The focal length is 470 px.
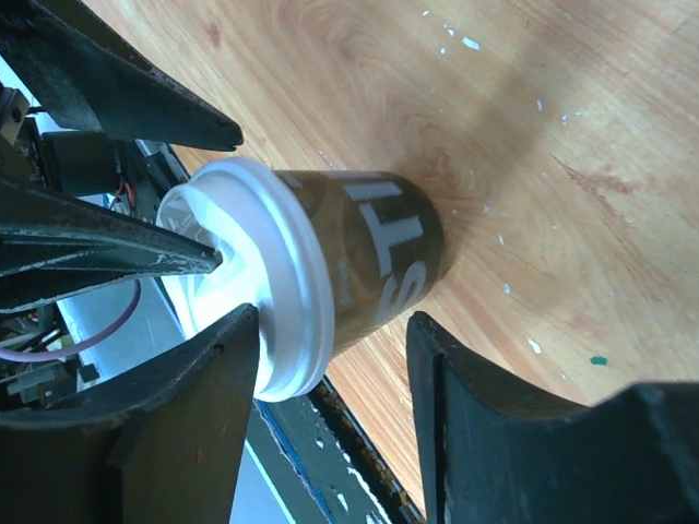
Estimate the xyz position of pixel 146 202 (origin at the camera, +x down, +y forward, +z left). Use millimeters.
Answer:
(-56, 439, 191)

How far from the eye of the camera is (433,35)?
0.20 meters

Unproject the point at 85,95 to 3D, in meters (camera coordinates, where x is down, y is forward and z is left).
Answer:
(-0.060, 0.167, 0.095)

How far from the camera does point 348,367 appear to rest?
0.953 ft

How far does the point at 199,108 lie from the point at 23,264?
0.08 m

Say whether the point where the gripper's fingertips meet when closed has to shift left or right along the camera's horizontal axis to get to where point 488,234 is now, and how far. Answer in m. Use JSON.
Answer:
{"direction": "right", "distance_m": 0.065}

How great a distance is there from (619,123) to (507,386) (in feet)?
0.38

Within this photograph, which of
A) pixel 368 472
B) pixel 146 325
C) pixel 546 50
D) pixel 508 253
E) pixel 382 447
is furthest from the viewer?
pixel 146 325

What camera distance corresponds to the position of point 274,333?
0.14 metres

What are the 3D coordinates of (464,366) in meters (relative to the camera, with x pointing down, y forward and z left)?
(0.021, 0.094, -0.023)

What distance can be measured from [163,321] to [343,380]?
0.28 meters

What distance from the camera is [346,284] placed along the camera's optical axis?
158mm

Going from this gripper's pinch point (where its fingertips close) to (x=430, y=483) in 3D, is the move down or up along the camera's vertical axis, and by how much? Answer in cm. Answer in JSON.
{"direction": "down", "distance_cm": 3.1}

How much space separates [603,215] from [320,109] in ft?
0.51

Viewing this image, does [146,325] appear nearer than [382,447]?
No

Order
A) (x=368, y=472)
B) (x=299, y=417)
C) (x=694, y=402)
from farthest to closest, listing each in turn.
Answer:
(x=299, y=417) → (x=368, y=472) → (x=694, y=402)

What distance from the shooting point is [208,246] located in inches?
6.38

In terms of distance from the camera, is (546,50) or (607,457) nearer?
(607,457)

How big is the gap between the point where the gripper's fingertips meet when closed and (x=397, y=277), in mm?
43

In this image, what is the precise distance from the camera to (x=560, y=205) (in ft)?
0.57

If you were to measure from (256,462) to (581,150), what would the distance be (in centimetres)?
37.4

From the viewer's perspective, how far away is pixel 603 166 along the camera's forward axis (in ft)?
0.53

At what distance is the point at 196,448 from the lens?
0.305 feet

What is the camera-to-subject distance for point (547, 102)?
0.17 metres

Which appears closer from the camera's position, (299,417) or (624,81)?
(624,81)

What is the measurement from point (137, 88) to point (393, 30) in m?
0.11

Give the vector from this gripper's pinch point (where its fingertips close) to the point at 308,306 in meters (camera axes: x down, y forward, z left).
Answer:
(-0.004, -0.006, 0.007)
